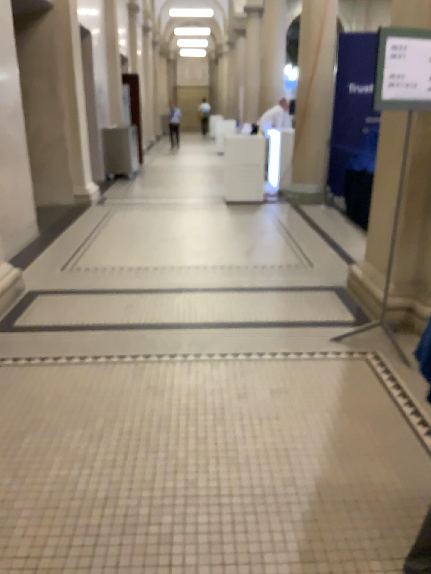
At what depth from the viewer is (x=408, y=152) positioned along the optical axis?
2.73 m

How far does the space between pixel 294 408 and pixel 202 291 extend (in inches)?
68.4

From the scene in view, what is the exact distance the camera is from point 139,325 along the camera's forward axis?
3.39 meters

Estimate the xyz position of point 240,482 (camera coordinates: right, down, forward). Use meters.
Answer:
(0.10, 0.82, 1.97)

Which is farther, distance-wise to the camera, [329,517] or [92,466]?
[92,466]

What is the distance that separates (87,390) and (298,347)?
1311 millimetres

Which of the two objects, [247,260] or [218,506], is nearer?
[218,506]

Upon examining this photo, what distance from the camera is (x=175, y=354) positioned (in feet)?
9.82

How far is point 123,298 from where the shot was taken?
3865mm

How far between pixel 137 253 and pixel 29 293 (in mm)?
1312

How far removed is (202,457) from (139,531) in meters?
0.44

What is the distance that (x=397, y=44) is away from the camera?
8.34ft

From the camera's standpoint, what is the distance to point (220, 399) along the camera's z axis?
2525 mm

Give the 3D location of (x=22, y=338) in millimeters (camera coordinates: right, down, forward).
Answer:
(-1258, 379, 3180)

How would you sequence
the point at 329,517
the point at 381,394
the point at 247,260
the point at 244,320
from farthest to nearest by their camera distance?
the point at 247,260 > the point at 244,320 > the point at 381,394 > the point at 329,517

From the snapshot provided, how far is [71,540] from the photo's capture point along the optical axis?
67.3 inches

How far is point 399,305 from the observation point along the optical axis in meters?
3.36

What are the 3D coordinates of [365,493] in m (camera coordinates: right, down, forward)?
(0.59, 0.84, 1.91)

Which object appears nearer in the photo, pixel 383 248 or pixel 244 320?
pixel 383 248

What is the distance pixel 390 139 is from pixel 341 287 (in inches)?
60.4

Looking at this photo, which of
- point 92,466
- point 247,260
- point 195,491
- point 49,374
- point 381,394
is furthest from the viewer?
point 247,260

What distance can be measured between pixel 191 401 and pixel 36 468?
80cm

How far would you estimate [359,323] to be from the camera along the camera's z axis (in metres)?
3.38
